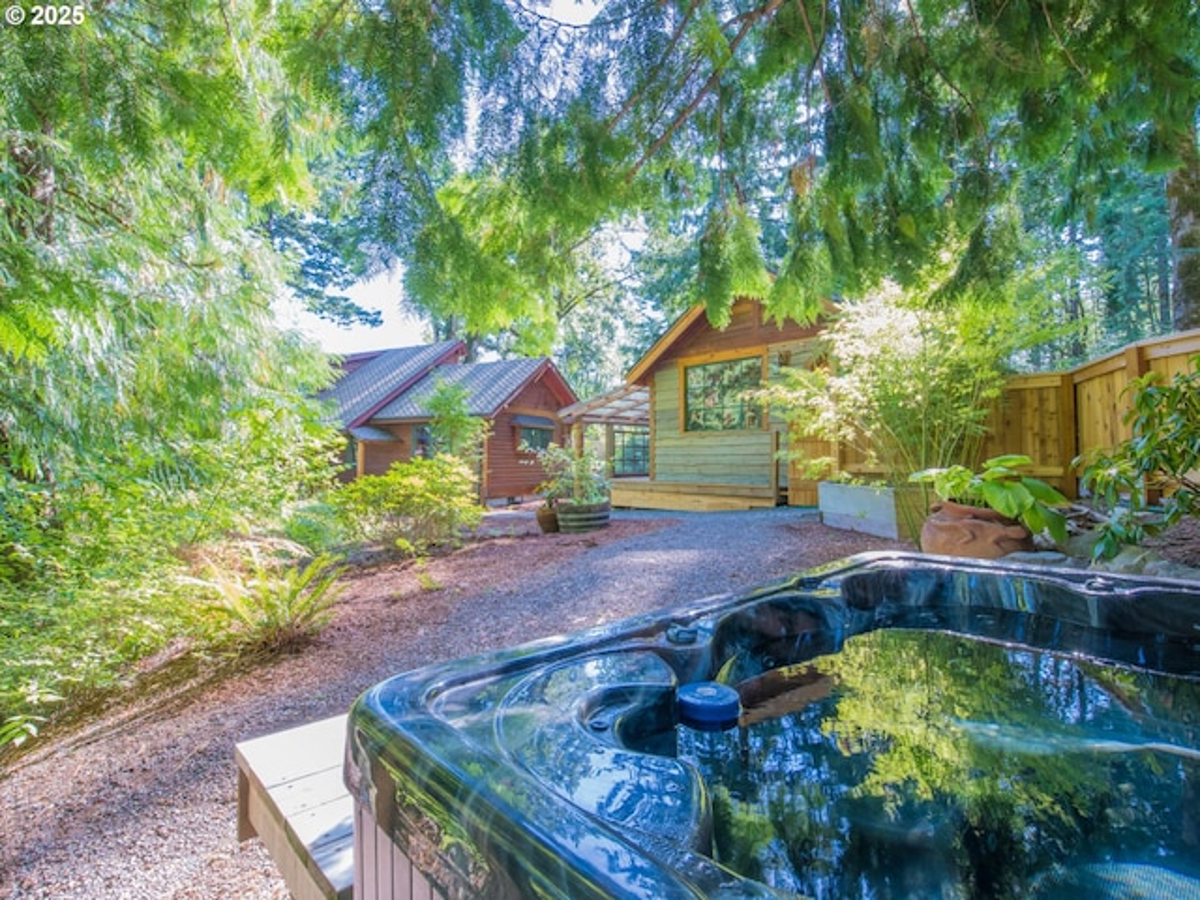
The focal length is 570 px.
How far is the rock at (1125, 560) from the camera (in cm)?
315.0
